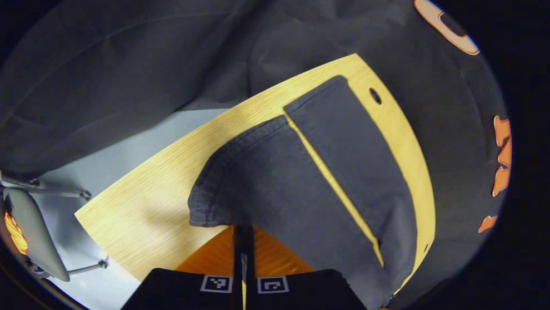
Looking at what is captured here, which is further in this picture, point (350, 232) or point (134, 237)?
point (350, 232)

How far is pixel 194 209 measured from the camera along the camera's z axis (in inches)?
6.48

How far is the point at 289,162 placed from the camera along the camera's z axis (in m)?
0.231

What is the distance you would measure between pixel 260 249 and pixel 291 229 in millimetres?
121

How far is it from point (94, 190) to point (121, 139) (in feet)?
1.276

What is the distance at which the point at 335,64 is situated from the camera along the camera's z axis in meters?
0.357

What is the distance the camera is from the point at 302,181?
0.765 ft

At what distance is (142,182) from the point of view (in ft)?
0.481

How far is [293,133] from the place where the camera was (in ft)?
0.803

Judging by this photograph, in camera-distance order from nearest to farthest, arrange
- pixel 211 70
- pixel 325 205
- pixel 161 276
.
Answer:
pixel 161 276
pixel 325 205
pixel 211 70

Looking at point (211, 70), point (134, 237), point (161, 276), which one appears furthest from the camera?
point (211, 70)

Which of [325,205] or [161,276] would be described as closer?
[161,276]

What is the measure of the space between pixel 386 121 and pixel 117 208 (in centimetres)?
55.9

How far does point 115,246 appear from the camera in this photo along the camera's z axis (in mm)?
112

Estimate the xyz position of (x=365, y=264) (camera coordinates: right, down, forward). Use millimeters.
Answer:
(193, 240, 255)

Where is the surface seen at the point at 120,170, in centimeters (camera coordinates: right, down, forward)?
(-80.6, 9.8, 67.8)

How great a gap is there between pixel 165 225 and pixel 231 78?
30.50 inches

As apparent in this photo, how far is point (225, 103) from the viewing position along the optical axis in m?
0.932

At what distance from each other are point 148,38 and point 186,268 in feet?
1.763

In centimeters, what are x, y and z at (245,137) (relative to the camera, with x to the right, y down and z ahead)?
(-3.5, -2.3, 20.9)

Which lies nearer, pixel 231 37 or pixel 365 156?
pixel 365 156

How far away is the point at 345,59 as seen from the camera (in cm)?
39.2

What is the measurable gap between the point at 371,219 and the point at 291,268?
27.6 cm
